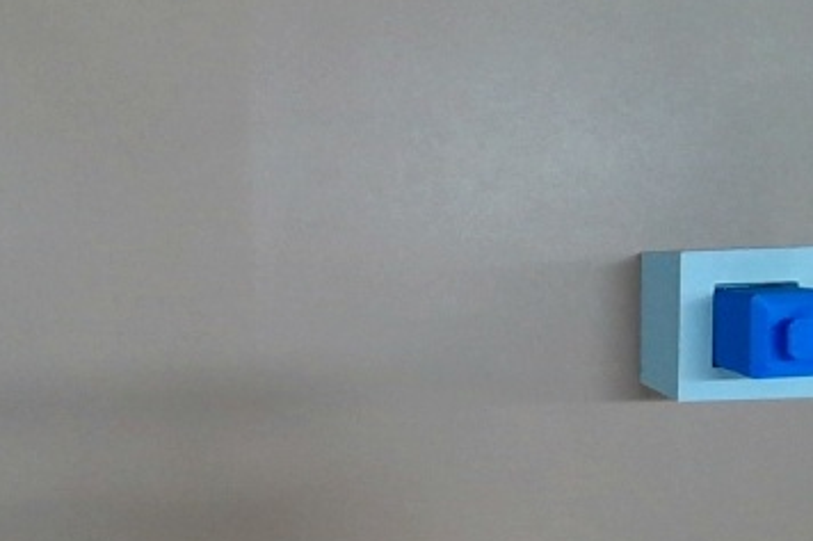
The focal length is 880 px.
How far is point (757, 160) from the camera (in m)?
0.59
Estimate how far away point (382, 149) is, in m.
0.59
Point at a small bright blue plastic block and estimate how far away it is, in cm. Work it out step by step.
Location: (775, 332)
Edges: (775, 284), (775, 377)
Size in the image = 377 - 284 = 93 px
True size: about 5.1 cm
Depth = focal length * true size / size in the image = 880 * 5.1 / 93 = 48.3 cm
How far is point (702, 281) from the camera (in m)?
0.52
